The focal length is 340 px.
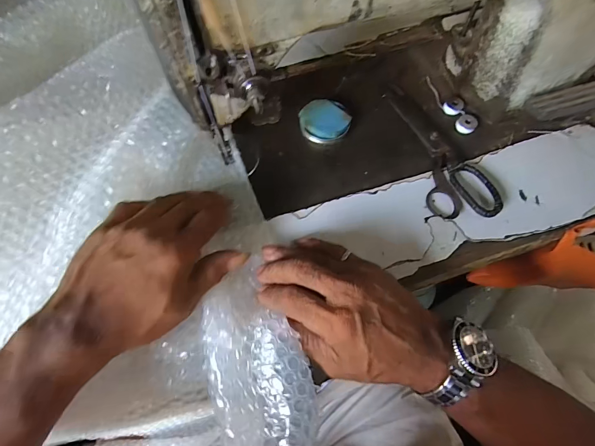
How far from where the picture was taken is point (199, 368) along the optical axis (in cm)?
27.7

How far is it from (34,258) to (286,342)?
232mm

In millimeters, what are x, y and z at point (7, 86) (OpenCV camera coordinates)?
(-301, -141, 349)

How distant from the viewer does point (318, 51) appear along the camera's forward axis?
42.6 centimetres

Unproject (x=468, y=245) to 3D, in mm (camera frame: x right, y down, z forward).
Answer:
(165, 21, 323)

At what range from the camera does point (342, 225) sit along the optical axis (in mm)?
330

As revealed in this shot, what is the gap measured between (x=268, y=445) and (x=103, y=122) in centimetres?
33.3

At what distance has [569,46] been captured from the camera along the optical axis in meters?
0.31

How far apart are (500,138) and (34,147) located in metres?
0.48

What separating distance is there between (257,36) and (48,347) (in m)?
0.24

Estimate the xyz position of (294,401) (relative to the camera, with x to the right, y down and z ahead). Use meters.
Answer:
(-0.002, 0.136, 0.255)

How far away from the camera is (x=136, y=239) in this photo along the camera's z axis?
250 mm

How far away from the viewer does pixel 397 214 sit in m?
0.34

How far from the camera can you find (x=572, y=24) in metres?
0.28

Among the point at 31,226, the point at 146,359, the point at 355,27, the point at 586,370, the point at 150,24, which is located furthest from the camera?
the point at 586,370

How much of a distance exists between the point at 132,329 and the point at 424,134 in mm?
338

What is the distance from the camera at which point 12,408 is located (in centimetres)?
19.6

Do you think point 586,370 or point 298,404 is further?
point 586,370

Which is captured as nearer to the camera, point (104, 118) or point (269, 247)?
point (269, 247)

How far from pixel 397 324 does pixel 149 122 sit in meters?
0.29

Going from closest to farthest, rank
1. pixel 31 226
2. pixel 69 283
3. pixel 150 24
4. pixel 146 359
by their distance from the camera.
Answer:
1. pixel 150 24
2. pixel 69 283
3. pixel 146 359
4. pixel 31 226

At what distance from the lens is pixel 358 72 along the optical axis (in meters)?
0.41

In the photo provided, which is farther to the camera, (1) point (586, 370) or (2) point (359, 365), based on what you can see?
(1) point (586, 370)
